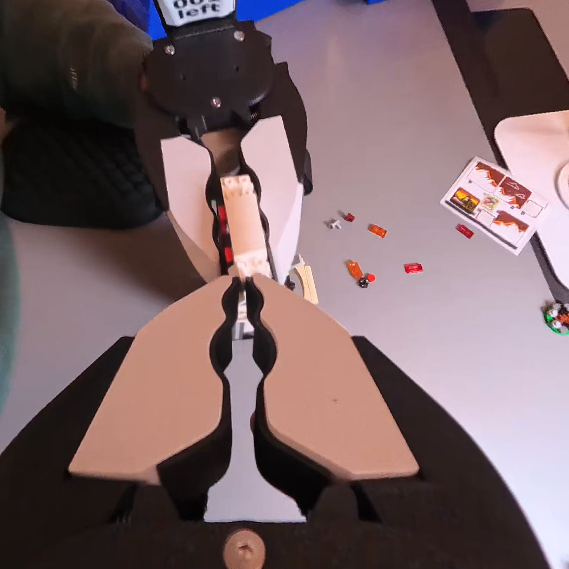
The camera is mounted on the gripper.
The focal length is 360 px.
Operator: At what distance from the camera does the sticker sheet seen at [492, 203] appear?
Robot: That's 436 mm.
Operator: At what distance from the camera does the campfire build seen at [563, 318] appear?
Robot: That's 391 mm.
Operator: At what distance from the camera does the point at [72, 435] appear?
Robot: That's 64 mm.
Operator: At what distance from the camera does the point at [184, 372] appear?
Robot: That's 81 mm.
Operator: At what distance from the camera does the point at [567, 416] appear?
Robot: That's 367 mm.
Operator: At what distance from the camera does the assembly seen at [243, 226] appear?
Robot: That's 181 mm.
